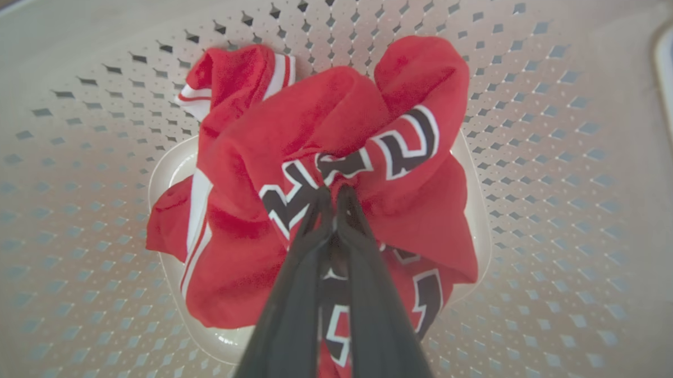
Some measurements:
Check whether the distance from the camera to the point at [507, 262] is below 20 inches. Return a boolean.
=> True
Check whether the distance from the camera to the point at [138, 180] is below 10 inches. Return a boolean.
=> True
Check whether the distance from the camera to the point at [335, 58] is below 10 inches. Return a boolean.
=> True
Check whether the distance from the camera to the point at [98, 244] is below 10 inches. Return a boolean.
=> True
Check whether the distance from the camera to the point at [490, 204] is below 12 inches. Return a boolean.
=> True
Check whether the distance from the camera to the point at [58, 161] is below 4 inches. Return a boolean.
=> False
